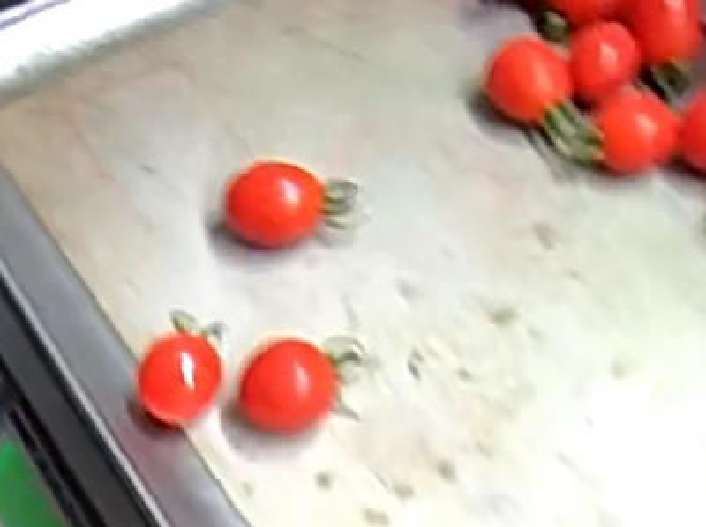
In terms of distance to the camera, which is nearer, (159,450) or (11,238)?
(159,450)

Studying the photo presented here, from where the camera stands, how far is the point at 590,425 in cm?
34.9

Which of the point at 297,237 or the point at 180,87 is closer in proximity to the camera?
the point at 297,237

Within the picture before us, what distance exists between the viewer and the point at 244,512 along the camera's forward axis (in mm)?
337

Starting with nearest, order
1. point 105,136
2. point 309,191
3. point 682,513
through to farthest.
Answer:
point 682,513
point 309,191
point 105,136

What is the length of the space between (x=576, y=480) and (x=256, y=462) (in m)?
0.08

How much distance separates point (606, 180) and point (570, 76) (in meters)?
0.04

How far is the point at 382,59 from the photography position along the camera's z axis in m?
0.45

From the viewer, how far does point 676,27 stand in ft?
1.40

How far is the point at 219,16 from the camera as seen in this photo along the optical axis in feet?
1.51

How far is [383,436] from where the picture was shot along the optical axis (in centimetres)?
35.2

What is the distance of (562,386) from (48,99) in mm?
198

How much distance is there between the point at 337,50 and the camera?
0.45 m

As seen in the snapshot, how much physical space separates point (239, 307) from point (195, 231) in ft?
0.13

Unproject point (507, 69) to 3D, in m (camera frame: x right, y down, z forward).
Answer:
(0.048, -0.061, 0.421)

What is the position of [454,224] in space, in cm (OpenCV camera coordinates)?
(3.1, -1.2, 40.1)

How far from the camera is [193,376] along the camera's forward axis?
34.2cm

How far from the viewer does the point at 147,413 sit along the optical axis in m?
0.35

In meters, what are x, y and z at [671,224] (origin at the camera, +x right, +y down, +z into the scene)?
(0.094, -0.011, 0.393)

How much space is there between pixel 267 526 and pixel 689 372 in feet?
0.40

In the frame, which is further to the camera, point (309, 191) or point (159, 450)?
point (309, 191)

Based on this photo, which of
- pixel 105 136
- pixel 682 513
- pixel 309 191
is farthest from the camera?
pixel 105 136
